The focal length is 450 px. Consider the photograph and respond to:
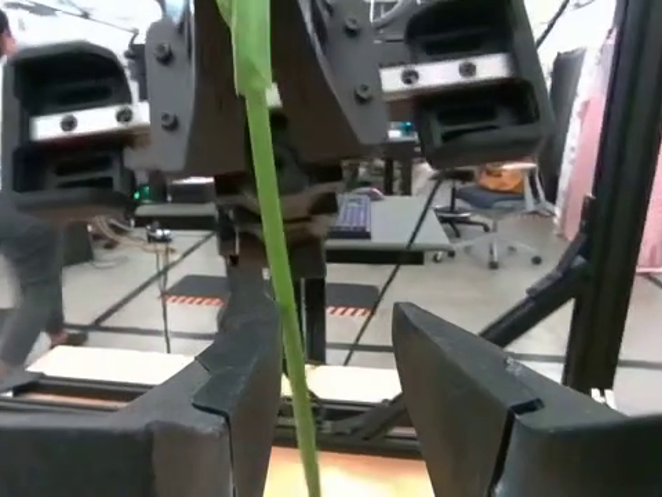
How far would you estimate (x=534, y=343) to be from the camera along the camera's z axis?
2353 mm

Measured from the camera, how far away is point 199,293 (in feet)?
10.400

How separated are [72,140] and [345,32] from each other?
10.3 centimetres

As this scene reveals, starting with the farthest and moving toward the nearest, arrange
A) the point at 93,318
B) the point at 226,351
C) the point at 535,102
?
the point at 93,318
the point at 535,102
the point at 226,351

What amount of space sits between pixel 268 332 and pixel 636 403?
2.343 m

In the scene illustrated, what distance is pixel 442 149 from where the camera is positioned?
161 mm

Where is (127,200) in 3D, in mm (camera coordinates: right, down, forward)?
(-77, -18, 163)

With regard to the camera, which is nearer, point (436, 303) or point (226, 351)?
point (226, 351)

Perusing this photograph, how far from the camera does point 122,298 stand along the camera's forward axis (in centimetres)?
309.2

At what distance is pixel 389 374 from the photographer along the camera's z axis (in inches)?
26.01

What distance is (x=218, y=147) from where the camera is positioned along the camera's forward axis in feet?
0.444

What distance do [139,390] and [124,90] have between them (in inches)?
20.99

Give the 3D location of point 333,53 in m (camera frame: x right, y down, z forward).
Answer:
(0.000, -0.061, 0.140)

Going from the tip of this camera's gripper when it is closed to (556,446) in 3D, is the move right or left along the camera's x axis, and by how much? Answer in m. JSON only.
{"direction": "right", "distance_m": 0.024}

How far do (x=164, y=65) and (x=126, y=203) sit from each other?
56 millimetres

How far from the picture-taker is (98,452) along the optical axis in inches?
1.31

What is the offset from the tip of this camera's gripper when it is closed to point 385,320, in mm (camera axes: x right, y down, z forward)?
(326, 423, 2657)

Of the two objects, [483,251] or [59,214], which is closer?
[59,214]

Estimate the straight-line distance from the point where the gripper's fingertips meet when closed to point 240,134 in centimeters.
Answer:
6.7

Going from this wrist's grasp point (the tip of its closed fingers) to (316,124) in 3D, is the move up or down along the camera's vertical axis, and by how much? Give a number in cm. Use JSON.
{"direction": "up", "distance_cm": 5.8}

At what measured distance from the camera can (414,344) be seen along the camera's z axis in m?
0.093

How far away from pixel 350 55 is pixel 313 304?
158.9cm

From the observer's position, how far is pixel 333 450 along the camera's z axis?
1.684 ft

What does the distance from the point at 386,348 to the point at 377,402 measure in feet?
6.382

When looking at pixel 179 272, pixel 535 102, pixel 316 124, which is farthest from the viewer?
pixel 179 272

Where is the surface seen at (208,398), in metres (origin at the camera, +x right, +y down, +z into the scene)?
(-0.017, 0.021, 0.062)

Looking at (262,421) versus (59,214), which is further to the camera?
(59,214)
